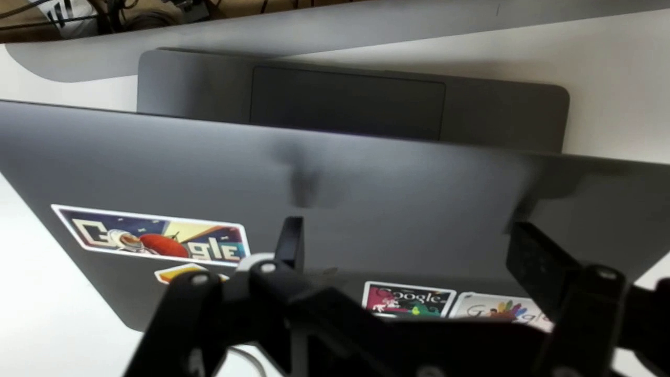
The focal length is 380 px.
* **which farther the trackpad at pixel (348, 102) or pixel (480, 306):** trackpad at pixel (348, 102)
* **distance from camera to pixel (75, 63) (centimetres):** 28.5
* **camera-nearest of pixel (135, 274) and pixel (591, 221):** pixel (591, 221)
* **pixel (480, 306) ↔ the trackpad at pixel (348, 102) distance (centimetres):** 15.8
